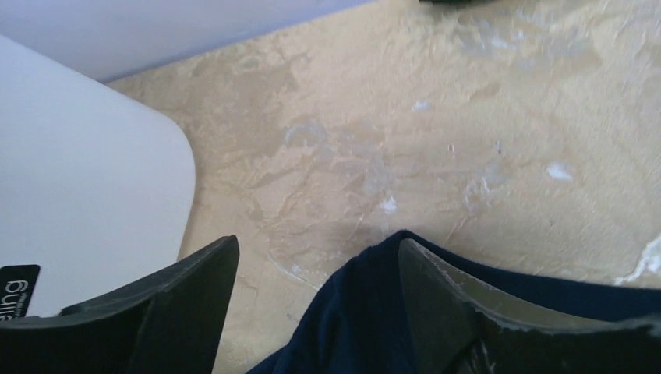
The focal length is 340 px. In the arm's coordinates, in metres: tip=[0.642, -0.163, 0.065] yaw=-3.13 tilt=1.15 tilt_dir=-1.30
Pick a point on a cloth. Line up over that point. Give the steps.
Cloth: at (351, 334)
Going straight down, the gripper lands at: (355, 248)
Gap right in the image ~ -0.001 m
Gap up in the image ~ -0.043 m
Image right, in the arm's axes = (cos(yaw), sin(yaw)) = (cos(-3.13), sin(-3.13)) = (-1.000, -0.012)
Image up, in the arm's axes = (-sin(yaw), cos(yaw)) = (0.012, -1.000)
Move = gap right * image right + gap up * image up = -0.001 * (-1.000, -0.012) + (-0.043) * (0.012, -1.000) = (0.000, 0.043) m
Goal = tip + move = (0.642, -0.163) + (0.000, 0.043) = (0.642, -0.120) m
Length of the move = sqrt(0.000**2 + 0.043**2) = 0.043 m
Already lined up (within 0.02 m)? 0.043 >= 0.02, so no
